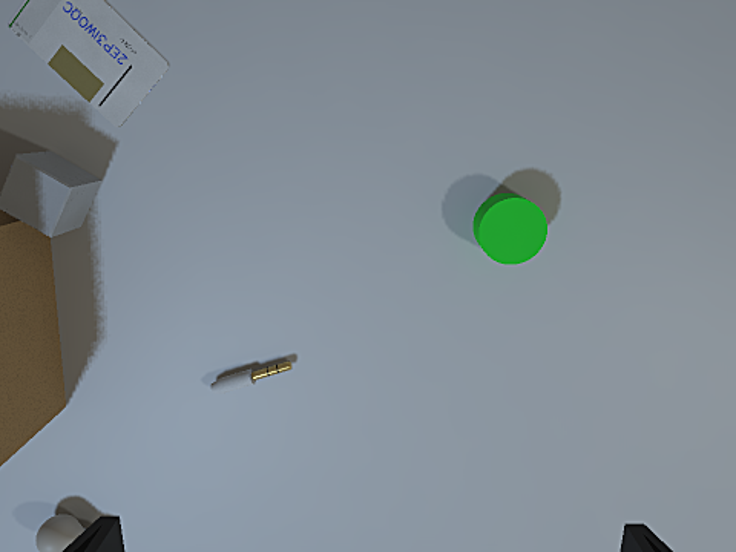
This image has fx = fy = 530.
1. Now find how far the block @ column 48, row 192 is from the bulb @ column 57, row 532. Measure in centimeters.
26.6
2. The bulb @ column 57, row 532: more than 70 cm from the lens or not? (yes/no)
No.
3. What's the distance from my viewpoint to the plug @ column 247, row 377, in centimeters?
37.8
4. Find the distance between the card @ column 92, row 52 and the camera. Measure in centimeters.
32.8
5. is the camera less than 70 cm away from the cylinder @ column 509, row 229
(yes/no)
Yes.
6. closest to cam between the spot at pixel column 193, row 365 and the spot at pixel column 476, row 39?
spot at pixel column 476, row 39
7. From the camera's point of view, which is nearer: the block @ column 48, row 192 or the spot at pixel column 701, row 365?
block @ column 48, row 192
